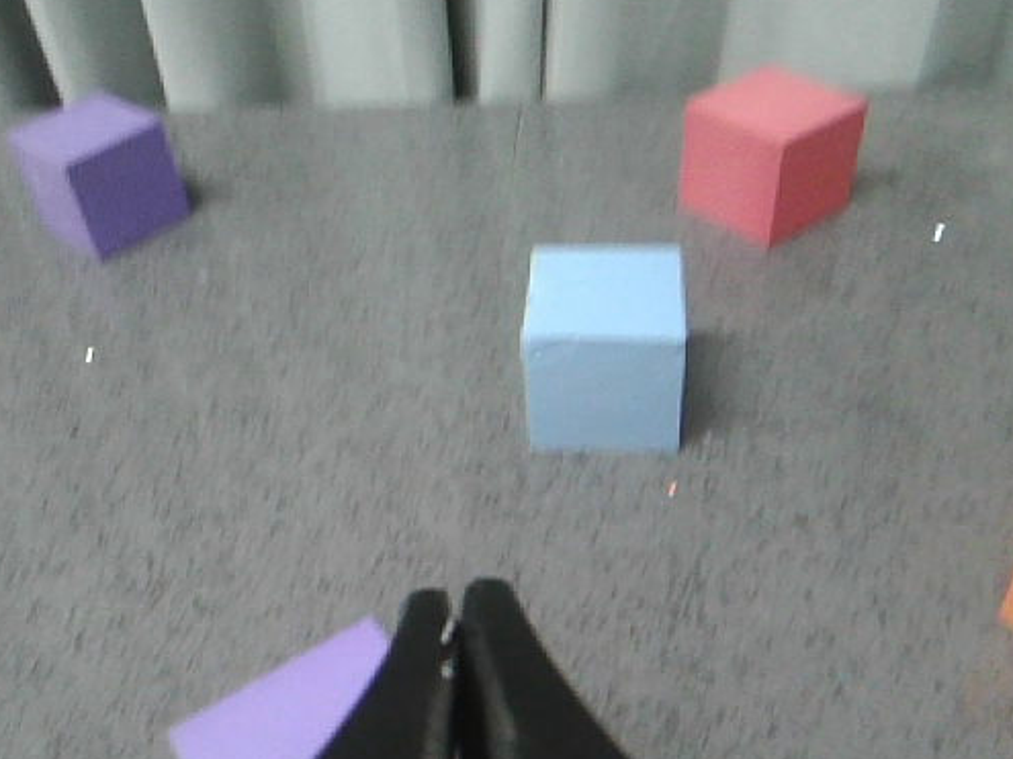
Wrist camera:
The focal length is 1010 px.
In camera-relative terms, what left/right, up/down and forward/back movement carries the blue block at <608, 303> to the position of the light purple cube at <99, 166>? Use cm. left: 24.1 centimeters, up: 8.1 centimeters and forward: 13.4 centimeters
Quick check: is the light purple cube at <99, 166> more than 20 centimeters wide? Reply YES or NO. NO
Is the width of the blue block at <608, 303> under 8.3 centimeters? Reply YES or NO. YES
